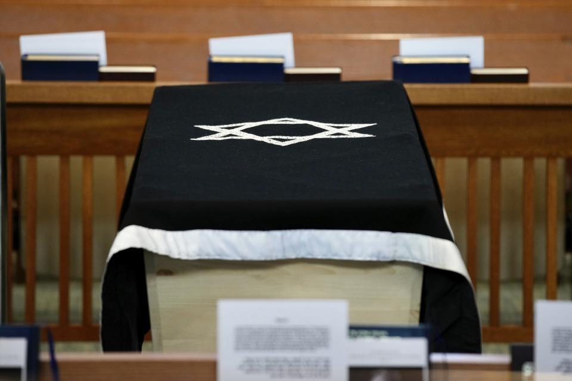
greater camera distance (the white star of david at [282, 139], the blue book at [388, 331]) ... white star of david
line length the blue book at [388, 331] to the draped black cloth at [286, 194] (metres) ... 0.51
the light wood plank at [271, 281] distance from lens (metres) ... 2.41
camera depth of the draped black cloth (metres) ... 2.38
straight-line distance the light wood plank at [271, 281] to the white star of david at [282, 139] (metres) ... 0.37
